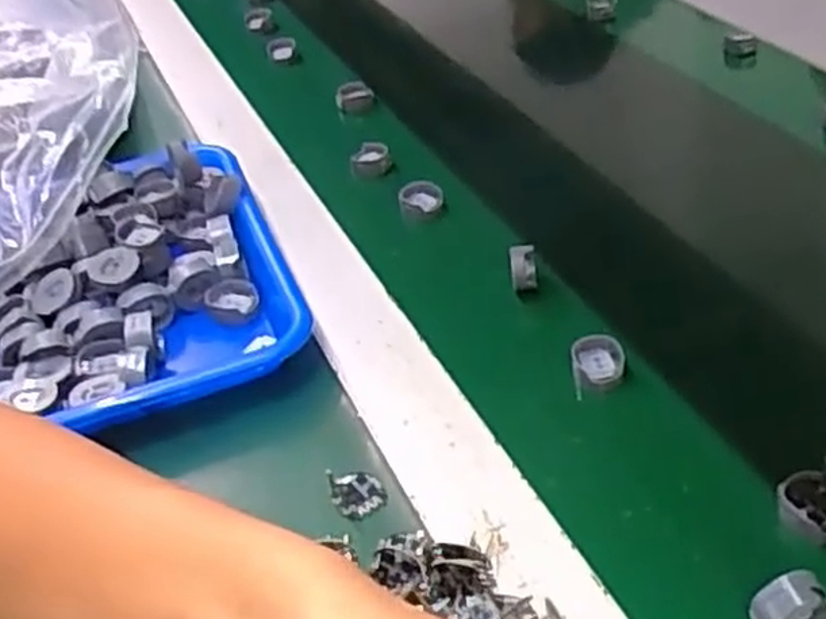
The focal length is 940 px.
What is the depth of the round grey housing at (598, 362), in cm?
49.0
